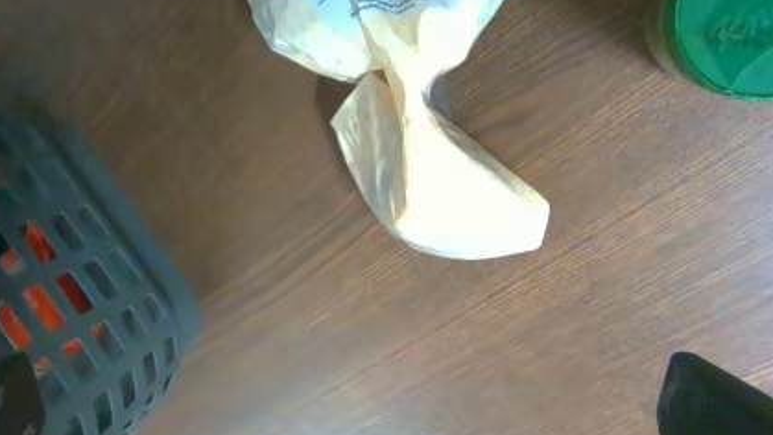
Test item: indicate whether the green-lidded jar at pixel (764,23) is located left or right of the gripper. right
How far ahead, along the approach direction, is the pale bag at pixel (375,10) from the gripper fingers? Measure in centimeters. 20.2
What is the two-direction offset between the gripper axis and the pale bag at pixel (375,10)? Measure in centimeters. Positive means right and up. (0.7, 2.3)
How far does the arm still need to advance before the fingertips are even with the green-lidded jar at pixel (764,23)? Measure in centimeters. 14.7
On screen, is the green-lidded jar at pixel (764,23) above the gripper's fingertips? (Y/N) Y
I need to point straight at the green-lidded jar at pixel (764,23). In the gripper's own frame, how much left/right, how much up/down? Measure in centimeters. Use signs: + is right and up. (14.8, 2.9)
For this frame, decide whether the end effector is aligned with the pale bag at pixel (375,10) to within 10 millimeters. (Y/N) N
